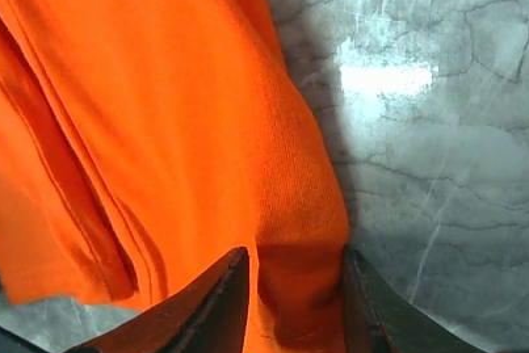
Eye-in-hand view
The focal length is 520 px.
Input: how far sideways is the orange cloth at (84, 51) from the tool tip
(Unit: inches)
Output: 2.7 inches left
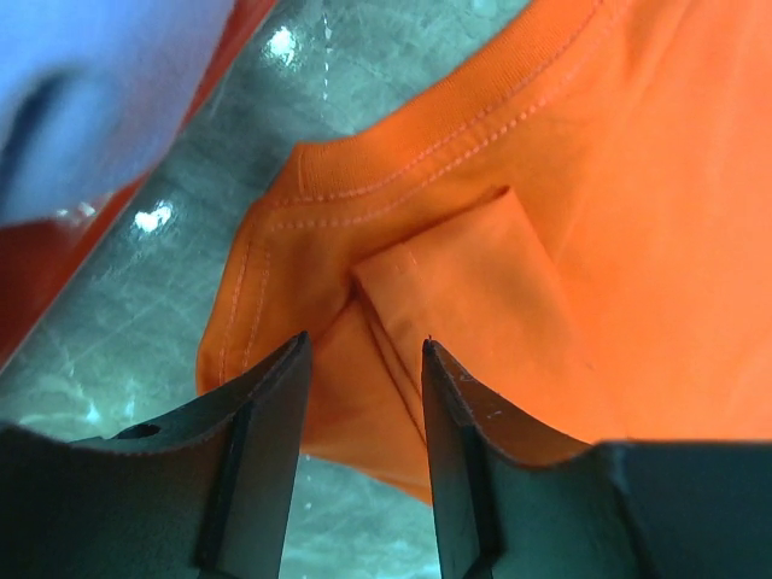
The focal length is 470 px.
Input: how far sideways is the orange cloth at (559, 214) from the tool tip
(Unit: inches)
Output: 2.8 inches right
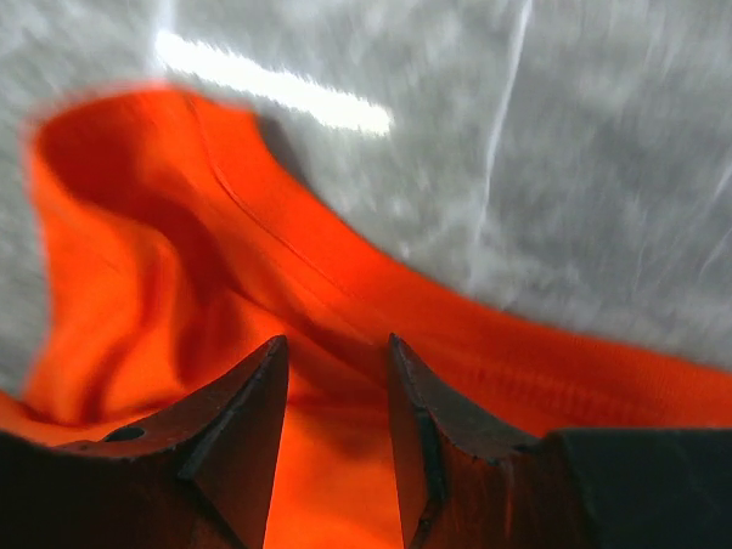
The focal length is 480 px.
Input: how far sideways is the orange cloth at (190, 254) from the tool tip
(Unit: inches)
Output: 1.8 inches left
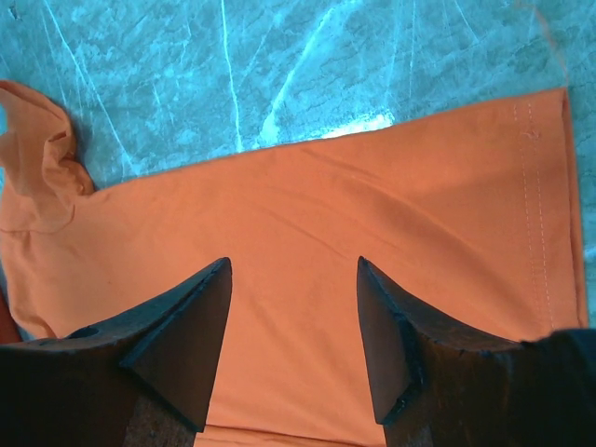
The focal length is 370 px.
Input: how far sideways is the orange cloth at (458, 200) from the tool tip
(Unit: inches)
Output: 3.5 inches right
